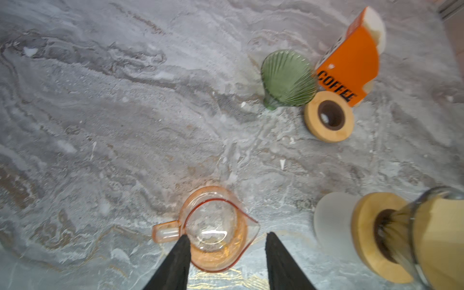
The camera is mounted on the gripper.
Input: To point the jaws dead-on at the orange box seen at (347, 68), how much should they move horizontally and vertically in the gripper frame?
Output: Depth aside, aligning with the orange box needs a move of 9.0 inches right and 3.1 inches up.
Input: How far away from the fingertips is the green ribbed cone?
Output: The green ribbed cone sits 11.3 inches from the gripper's fingertips.
Input: I need the approach-axis distance from the fingertips to the orange box.
Output: Counting only the direction the gripper points, the orange box is ahead of the jaw tips by 10.8 inches.
